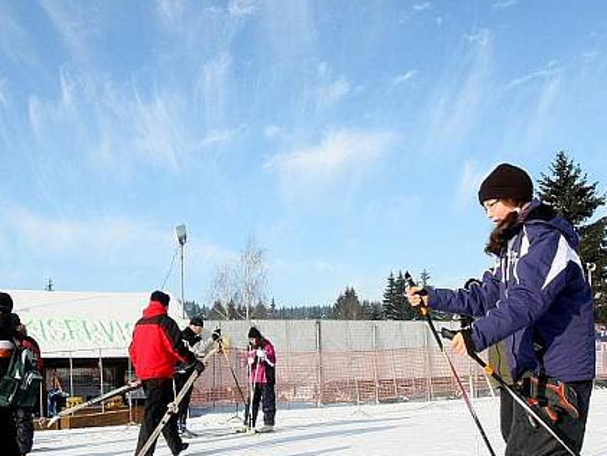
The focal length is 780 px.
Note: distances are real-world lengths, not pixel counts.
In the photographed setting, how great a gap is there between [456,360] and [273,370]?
619 inches

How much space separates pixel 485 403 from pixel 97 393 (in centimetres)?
1162

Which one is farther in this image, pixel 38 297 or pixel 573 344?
pixel 38 297

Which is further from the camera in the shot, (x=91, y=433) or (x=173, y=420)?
(x=91, y=433)

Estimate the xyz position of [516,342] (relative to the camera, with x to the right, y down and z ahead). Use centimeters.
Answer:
(97, 53, 361)

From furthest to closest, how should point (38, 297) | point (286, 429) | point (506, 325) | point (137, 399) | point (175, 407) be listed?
point (38, 297) > point (137, 399) > point (286, 429) > point (175, 407) > point (506, 325)

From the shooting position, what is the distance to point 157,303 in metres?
9.36

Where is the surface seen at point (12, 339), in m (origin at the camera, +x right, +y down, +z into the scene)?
(-2.59, 0.99, 6.72)

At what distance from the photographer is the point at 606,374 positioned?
2816cm

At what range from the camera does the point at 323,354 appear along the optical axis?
1001 inches

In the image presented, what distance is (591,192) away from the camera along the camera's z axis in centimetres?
4098

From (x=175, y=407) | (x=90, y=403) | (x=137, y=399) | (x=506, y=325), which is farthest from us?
(x=137, y=399)

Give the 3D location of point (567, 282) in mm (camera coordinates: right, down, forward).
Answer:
(1115, 233, 3382)

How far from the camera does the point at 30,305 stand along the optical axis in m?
24.7

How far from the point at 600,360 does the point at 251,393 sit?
1848cm

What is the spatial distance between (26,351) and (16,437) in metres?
0.87

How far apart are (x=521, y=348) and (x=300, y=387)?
858 inches

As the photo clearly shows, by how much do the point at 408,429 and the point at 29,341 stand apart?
253 inches

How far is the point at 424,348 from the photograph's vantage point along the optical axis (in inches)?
1100

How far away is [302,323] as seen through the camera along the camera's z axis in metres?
29.3

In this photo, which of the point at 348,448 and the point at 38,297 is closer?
the point at 348,448

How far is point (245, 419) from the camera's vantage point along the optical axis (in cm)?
1436

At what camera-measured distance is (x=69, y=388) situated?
78.1ft
